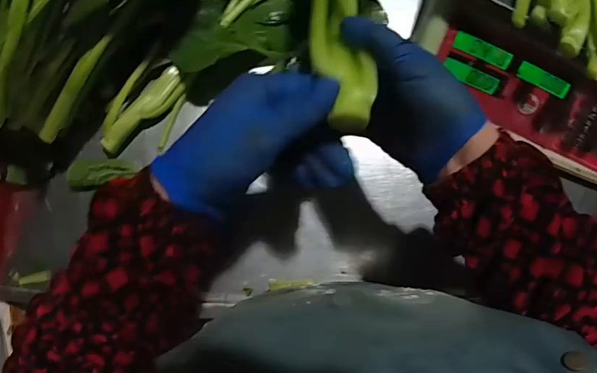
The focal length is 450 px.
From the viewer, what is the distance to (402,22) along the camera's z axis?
1.587 feet

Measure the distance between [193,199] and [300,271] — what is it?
24.2 cm

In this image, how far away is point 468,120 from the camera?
0.852 ft

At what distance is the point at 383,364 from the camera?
8.86 inches

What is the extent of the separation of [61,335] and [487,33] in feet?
1.52

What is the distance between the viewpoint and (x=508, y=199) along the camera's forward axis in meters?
0.26

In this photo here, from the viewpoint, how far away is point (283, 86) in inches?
10.65

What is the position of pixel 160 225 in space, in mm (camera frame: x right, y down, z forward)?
(-84, 24, 262)

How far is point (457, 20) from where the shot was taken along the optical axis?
416mm

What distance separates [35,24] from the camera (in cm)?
30.3

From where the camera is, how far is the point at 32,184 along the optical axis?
1.538 feet

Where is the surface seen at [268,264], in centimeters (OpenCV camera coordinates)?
(-3.3, 8.3, 47.8)

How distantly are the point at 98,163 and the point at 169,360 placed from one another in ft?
0.92

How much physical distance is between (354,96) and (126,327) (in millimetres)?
207

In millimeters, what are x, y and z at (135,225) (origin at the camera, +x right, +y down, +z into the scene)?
(-99, 24, 259)

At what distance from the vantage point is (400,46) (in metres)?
0.26
